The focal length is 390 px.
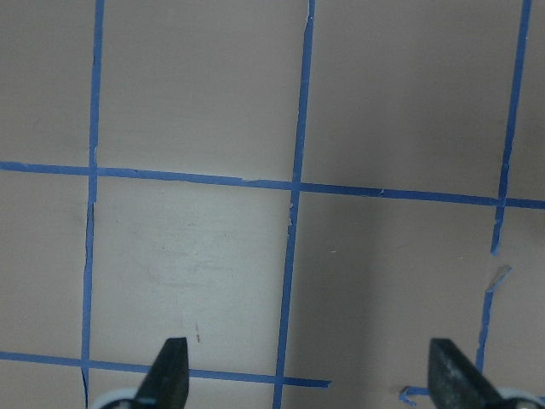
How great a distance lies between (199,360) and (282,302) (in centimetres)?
12.6

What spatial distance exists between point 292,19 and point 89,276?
0.390 meters

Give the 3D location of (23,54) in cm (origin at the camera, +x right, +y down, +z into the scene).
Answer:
(-29.6, -17.9, 46.3)

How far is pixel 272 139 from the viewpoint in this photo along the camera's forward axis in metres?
0.464

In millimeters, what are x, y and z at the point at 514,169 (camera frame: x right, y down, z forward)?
(280, -42, 460)

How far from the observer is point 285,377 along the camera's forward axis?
0.488m

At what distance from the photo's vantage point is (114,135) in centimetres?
46.7

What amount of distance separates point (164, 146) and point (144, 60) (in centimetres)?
10.2

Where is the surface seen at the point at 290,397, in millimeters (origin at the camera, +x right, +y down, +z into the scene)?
(20, 237, 489)

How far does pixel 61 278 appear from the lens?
48.4 centimetres

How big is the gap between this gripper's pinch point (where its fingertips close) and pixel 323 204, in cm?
31.8

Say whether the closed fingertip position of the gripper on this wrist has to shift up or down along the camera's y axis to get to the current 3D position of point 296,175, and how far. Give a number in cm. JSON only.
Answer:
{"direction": "up", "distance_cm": 9.3}

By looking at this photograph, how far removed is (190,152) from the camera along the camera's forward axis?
1.533ft

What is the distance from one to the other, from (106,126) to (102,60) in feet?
0.252

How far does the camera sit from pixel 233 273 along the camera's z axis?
0.479 metres

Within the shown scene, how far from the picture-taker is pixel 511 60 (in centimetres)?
45.0

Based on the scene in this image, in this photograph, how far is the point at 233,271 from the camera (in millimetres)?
478

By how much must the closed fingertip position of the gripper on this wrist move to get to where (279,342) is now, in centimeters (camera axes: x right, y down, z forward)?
(-0.6, 11.0, 32.4)

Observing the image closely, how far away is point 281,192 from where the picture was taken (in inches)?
18.46

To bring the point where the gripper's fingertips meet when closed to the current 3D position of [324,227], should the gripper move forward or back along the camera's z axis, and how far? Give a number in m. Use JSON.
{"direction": "forward", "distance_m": 0.311}

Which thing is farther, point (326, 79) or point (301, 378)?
point (301, 378)

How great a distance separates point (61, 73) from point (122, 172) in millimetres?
135

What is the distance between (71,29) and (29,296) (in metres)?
0.325
